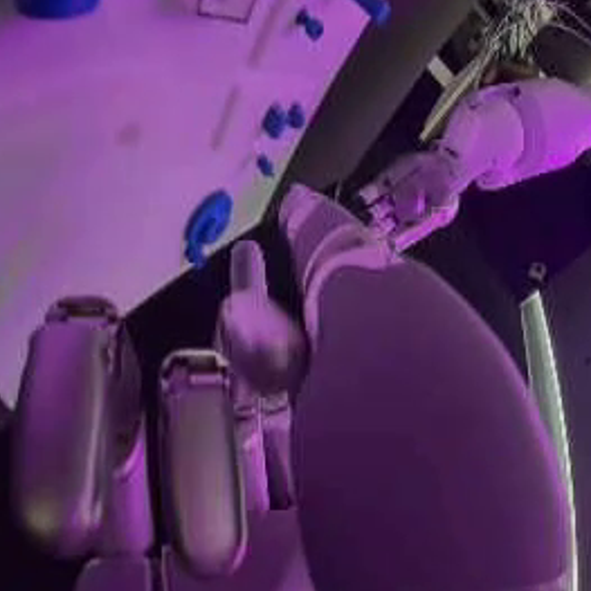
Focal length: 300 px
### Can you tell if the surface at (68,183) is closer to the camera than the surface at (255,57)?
Yes.

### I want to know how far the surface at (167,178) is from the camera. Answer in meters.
Its depth is about 0.223 m.

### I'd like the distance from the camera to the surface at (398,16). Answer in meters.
It's about 0.321 m away.

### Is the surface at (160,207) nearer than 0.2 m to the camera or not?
No.

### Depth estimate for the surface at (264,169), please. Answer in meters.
0.311 m.

